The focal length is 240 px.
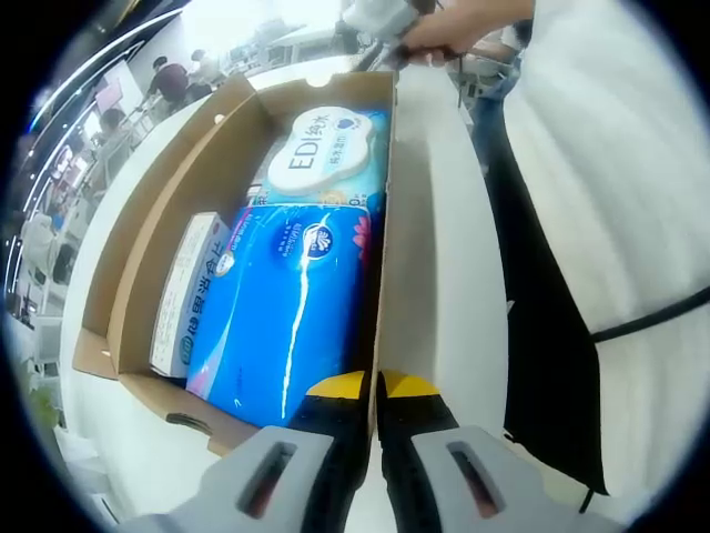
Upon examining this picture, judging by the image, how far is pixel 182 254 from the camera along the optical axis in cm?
12.5

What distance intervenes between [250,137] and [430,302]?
230 mm

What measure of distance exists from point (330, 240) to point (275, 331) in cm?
5.5

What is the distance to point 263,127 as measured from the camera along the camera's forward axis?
20.4 centimetres

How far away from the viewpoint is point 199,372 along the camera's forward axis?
101 mm

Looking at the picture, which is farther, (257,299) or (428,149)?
(428,149)

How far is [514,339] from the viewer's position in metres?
0.163

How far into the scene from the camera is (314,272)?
0.385 feet

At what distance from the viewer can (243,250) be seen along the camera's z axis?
12.7 centimetres

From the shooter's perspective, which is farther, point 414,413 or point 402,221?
point 402,221

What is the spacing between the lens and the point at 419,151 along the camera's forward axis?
0.234m

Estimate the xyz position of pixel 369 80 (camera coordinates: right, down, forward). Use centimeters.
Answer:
(0.3, -18.3, 17.1)

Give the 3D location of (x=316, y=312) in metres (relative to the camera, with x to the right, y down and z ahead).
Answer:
(-0.024, 0.020, 0.111)

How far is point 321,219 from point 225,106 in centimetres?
23.4

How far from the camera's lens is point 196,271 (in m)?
0.124

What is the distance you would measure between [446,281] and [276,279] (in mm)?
121

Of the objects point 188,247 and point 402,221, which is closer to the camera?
point 188,247

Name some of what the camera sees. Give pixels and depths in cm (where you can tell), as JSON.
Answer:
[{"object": "wet wipes pack", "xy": [327, 154], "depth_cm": 15.1}, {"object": "blue tissue pack", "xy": [295, 318], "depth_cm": 10.9}, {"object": "small white carton", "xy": [188, 291], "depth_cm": 11.6}, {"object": "shoe box", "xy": [132, 255]}]
